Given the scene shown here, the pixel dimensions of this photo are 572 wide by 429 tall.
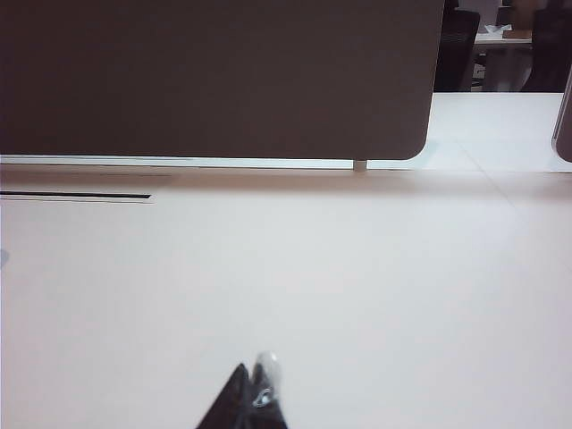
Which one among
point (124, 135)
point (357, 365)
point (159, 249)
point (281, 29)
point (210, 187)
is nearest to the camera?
point (357, 365)

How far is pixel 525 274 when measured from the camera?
16.67 inches

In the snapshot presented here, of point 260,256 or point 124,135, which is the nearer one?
point 260,256

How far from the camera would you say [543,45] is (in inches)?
110.64

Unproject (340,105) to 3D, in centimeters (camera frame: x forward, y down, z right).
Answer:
(65.2, -17.3, 7.8)

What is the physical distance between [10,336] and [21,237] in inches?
8.00

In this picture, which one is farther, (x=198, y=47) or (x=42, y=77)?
(x=42, y=77)

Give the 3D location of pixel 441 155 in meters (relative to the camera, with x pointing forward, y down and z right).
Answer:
(0.784, -0.112, 0.290)

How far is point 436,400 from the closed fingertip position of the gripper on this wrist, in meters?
0.239

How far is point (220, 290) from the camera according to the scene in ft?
1.324

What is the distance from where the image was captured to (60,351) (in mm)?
332

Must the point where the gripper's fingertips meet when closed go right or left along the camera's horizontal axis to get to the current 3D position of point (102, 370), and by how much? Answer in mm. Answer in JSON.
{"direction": "left", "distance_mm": 136}

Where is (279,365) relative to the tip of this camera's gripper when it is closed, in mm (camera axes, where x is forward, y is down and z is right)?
(221, 81, 0)

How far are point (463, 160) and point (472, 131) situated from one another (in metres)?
0.224

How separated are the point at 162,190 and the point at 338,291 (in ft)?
1.198

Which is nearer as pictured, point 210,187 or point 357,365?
point 357,365

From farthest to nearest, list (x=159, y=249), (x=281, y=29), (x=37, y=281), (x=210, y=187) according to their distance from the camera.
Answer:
(x=210, y=187) → (x=281, y=29) → (x=159, y=249) → (x=37, y=281)

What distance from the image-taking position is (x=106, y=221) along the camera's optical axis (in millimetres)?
549

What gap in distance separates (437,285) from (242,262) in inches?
8.10

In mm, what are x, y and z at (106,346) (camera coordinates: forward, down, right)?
(338, 110, -153)

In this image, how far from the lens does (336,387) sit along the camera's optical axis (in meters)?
0.297

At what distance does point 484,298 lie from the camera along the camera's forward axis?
0.390 metres

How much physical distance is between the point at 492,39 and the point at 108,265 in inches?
152.00

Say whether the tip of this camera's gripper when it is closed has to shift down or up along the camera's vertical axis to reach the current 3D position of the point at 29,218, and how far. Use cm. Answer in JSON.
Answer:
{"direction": "up", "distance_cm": 3.0}

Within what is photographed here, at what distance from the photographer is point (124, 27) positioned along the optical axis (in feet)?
2.042

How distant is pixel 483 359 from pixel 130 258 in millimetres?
366

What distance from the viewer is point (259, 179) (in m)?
0.682
